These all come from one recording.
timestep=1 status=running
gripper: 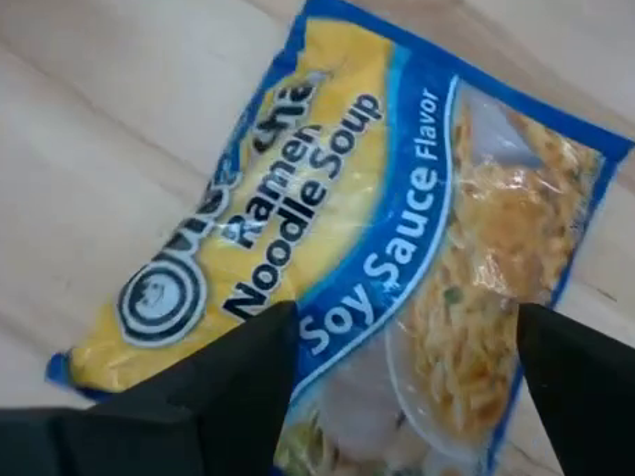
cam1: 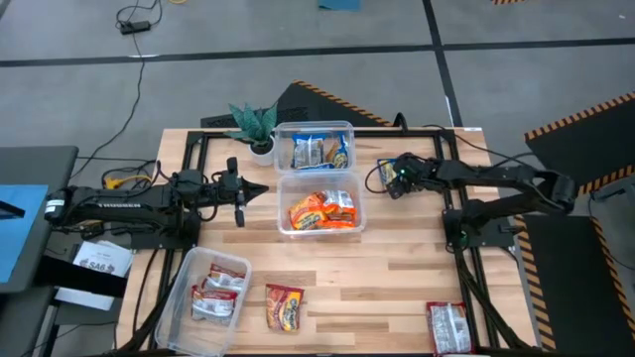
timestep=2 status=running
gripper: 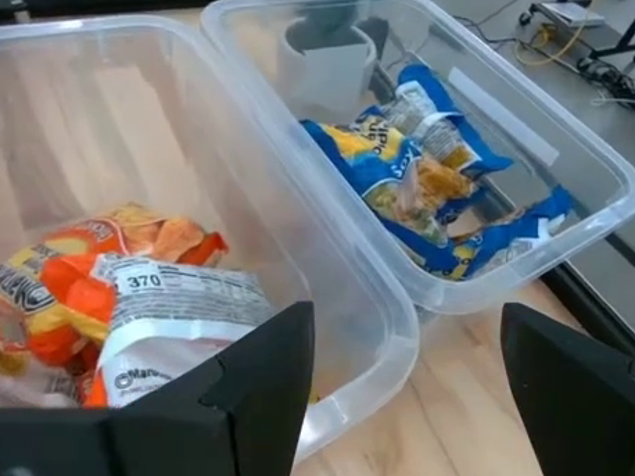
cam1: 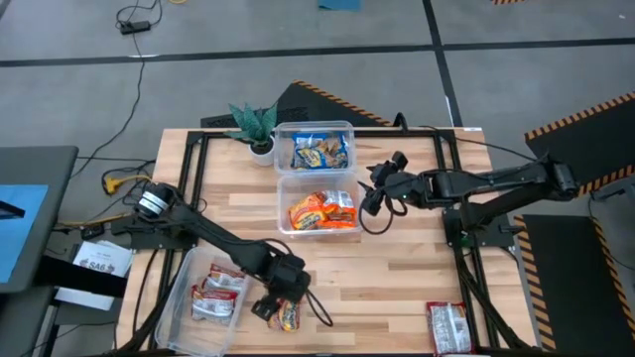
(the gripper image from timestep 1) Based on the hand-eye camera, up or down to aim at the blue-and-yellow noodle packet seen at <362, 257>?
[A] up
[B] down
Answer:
[A] up
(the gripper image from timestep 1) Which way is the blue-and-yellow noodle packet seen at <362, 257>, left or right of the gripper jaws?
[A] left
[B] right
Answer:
[A] left
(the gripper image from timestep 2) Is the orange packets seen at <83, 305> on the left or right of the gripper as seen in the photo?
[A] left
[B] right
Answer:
[A] left
